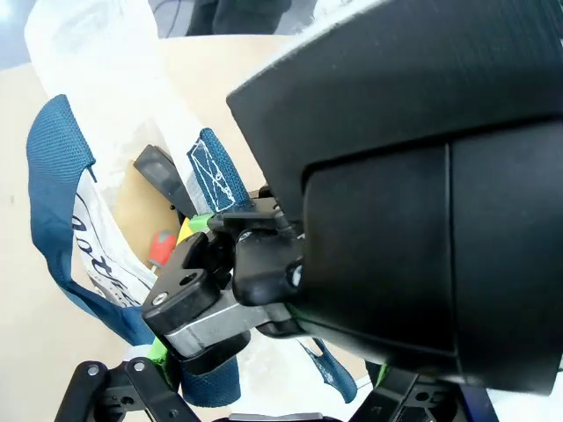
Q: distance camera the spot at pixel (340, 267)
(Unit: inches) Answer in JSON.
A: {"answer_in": 2.3}
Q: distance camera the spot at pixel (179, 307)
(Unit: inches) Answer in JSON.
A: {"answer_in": 3.3}
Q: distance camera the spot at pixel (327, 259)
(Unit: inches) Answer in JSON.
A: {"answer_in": 2.4}
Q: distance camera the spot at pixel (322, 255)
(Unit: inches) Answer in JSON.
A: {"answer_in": 2.5}
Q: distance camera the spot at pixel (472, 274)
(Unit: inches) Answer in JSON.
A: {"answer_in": 1.6}
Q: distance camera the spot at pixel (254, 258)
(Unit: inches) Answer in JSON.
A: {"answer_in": 3.5}
